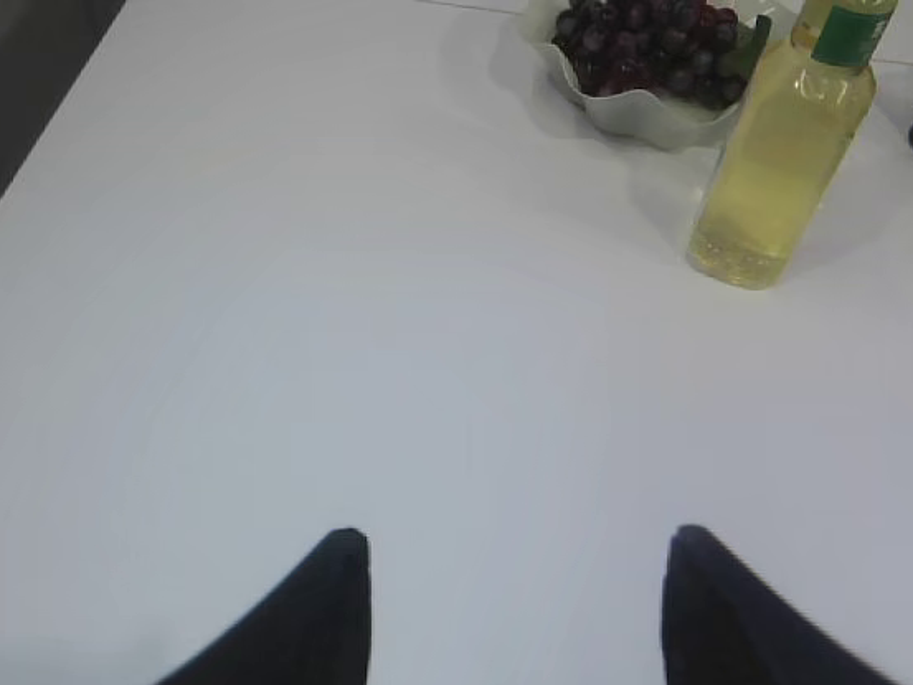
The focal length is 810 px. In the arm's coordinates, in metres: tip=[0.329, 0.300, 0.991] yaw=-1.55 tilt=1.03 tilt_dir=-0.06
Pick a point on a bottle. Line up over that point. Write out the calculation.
Bottle: at (811, 89)
Going straight down, the gripper lands: below the picture
Gap right in the picture ≈ 0.166 m
Gap up in the picture ≈ 0.315 m
Picture right, in the arm's axes = (cos(yaw), sin(yaw)) = (cos(-1.55), sin(-1.55)) = (0.021, -1.000)
Picture up, in the arm's axes = (-sin(yaw), cos(yaw)) = (1.000, 0.021)
Move = gap right · picture right + gap up · picture up = 0.166 · (0.021, -1.000) + 0.315 · (1.000, 0.021) = (0.318, -0.159) m
New position = tip + move = (0.329, 0.300) + (0.318, -0.159) = (0.647, 0.141) m
Distance to move = √(0.318² + (-0.159)²) = 0.356 m
Already lined up (within 0.02 m)? 0.356 ≥ 0.02, so no
